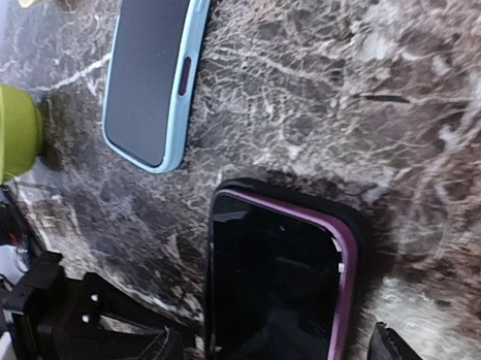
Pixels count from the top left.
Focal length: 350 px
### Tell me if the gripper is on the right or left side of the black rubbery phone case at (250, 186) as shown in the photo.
Right

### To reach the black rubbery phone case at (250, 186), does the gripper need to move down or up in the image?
Up

